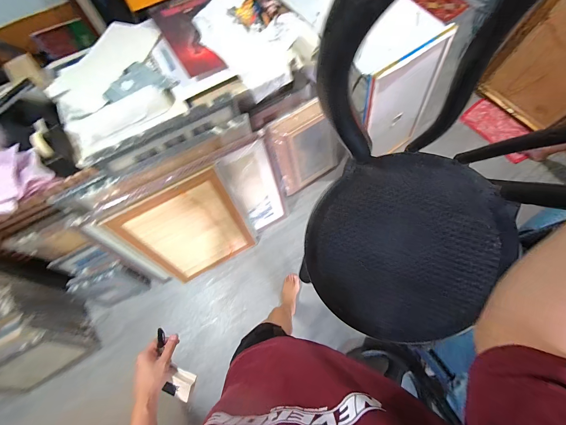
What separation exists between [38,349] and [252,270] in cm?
104.5

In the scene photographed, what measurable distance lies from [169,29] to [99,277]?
3.789 feet

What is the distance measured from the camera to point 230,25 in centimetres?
102.2

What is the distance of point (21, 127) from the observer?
36.39 inches

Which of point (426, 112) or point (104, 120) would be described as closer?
point (104, 120)

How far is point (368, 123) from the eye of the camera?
1.276 meters

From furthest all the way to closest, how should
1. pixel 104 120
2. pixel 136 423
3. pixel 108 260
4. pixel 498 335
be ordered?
1. pixel 108 260
2. pixel 104 120
3. pixel 136 423
4. pixel 498 335

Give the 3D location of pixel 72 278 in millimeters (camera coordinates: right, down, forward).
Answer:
(-1020, 318, 1242)

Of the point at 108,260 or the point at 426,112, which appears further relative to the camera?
the point at 426,112

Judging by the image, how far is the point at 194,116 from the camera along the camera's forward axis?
0.936 meters

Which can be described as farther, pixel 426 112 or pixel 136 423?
pixel 426 112

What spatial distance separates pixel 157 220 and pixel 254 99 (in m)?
0.636

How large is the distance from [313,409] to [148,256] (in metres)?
1.100

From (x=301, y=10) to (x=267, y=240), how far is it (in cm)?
118.2

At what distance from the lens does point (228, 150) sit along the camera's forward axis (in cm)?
102.7

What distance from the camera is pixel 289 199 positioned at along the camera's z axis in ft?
5.166

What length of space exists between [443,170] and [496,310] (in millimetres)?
272

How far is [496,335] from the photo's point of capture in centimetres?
28.1

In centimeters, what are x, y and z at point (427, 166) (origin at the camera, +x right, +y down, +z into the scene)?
(27.2, -8.5, 48.0)

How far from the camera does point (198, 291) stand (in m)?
1.429

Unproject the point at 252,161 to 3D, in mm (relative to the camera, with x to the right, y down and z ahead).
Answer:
(-137, -228, 1139)

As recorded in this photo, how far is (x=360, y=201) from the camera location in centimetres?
52.5

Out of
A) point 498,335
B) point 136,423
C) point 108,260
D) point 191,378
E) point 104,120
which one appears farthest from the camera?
point 108,260
